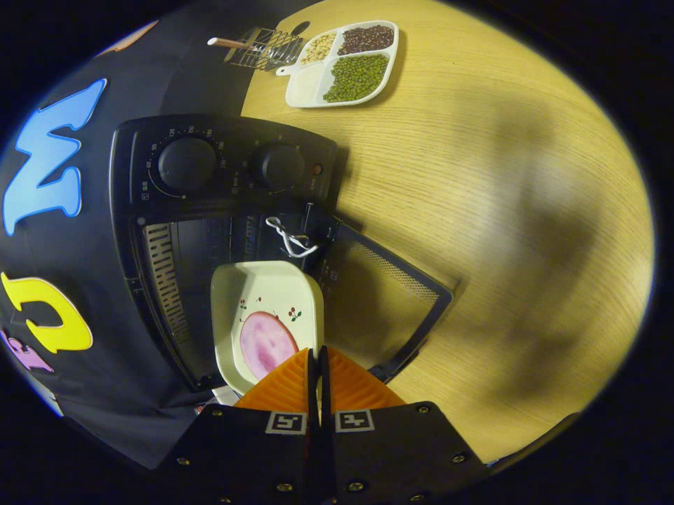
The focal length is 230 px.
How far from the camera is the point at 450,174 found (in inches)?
5.44

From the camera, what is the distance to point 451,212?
14.5 centimetres

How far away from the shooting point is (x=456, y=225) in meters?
0.145

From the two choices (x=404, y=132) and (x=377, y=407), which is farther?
(x=404, y=132)

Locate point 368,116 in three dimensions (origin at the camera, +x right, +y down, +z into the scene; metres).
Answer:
(0.032, -0.140, 0.168)

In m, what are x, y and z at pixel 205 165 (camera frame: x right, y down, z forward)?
(-0.072, -0.056, 0.101)

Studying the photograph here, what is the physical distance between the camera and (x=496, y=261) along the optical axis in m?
0.127

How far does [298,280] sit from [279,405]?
99 mm

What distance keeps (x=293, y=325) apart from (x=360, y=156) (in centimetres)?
17.3

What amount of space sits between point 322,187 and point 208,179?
104mm

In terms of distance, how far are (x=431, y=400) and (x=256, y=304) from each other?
0.700 ft

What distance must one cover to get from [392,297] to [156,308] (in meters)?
0.180

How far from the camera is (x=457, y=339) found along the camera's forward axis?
154mm

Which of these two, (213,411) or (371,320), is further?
(371,320)

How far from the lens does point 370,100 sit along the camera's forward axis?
0.526 feet

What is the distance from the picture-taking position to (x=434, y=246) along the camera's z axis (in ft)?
0.524

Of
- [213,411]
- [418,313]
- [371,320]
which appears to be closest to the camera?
[213,411]

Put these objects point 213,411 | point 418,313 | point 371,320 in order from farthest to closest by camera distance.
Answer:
1. point 371,320
2. point 418,313
3. point 213,411

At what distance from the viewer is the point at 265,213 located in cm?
16.9

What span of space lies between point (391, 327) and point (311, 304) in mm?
59

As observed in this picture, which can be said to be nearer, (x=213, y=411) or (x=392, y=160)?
(x=213, y=411)

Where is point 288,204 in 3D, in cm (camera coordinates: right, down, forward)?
(-3.9, -4.5, 17.8)

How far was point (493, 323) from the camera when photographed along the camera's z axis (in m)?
0.131
